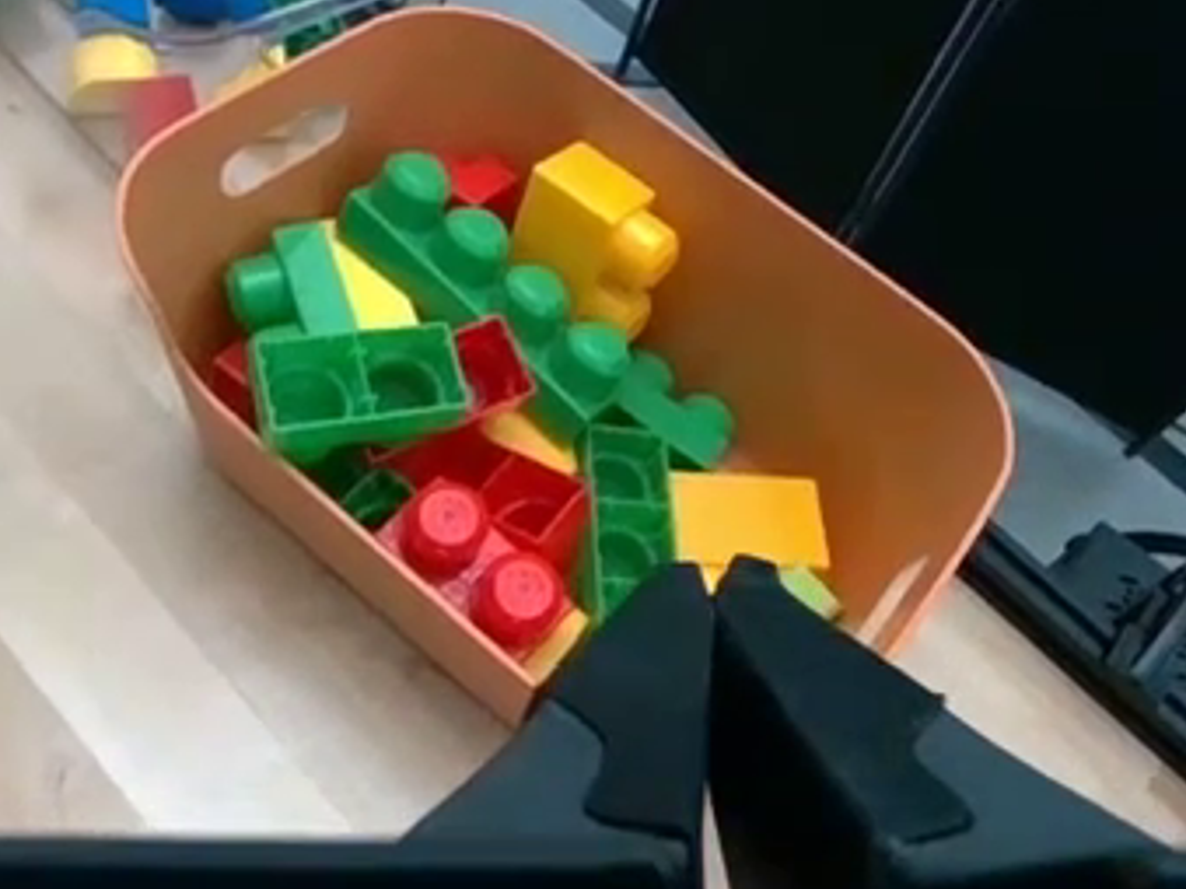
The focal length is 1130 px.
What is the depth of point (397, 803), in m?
0.378
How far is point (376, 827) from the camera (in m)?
0.372
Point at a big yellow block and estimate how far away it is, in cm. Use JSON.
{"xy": [593, 236], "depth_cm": 42.4}
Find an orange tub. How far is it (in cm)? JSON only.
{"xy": [788, 330], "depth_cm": 42.8}
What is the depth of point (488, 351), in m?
0.405
